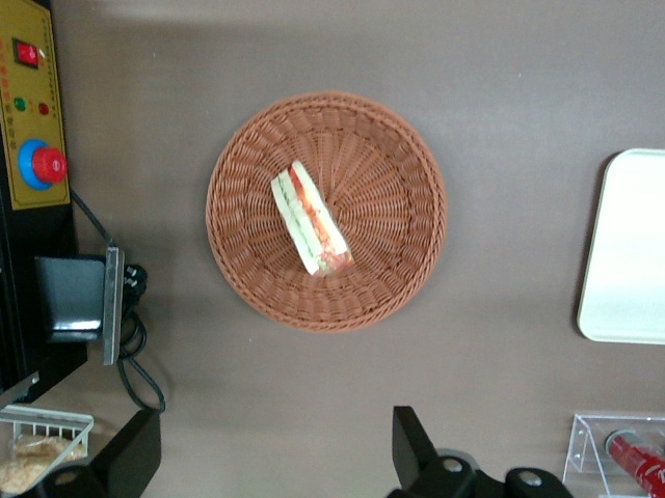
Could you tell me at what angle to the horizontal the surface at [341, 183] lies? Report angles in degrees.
1
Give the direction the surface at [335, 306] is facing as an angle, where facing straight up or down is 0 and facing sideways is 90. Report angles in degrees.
50
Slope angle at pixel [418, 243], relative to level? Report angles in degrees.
60
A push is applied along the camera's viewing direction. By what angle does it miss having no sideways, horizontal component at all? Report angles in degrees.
11
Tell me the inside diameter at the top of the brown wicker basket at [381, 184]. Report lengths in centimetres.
27.6
